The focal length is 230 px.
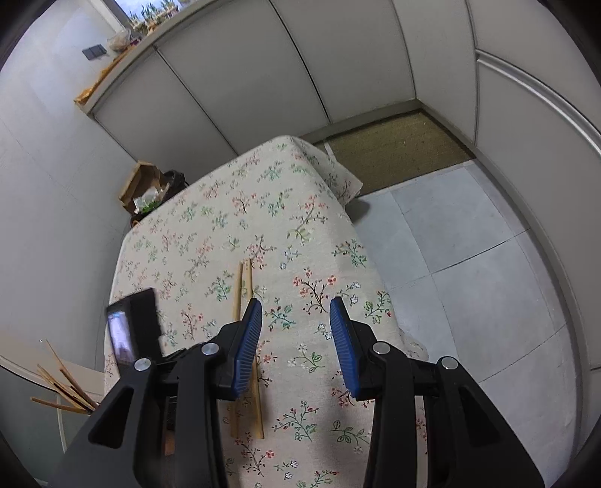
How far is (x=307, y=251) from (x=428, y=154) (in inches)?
27.12

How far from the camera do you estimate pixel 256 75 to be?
63.3 cm

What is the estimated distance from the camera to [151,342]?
0.144 meters

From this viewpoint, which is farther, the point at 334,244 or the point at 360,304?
the point at 334,244

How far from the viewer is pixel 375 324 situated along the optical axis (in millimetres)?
216

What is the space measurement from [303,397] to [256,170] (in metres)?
0.387

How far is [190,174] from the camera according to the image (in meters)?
0.933

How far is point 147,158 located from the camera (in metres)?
0.812

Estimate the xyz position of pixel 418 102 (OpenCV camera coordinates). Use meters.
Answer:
(0.529, -0.632, 0.748)

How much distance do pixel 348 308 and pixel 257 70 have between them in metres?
0.801

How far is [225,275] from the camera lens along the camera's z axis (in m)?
0.333

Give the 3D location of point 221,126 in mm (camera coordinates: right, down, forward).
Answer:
(-292, -477, 780)

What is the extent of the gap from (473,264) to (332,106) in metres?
0.740

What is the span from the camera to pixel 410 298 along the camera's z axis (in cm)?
50.4

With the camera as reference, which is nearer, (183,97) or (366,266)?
(366,266)

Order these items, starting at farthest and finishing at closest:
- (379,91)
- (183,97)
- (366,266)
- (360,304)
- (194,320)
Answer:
(379,91), (183,97), (194,320), (366,266), (360,304)

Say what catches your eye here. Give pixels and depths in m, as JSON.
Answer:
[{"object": "wall panels", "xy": [263, 75], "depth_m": 0.637}, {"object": "cardboard box", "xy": [141, 184], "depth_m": 0.737}, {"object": "small lit screen", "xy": [122, 338], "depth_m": 0.140}]

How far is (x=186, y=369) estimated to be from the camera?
2.53 inches
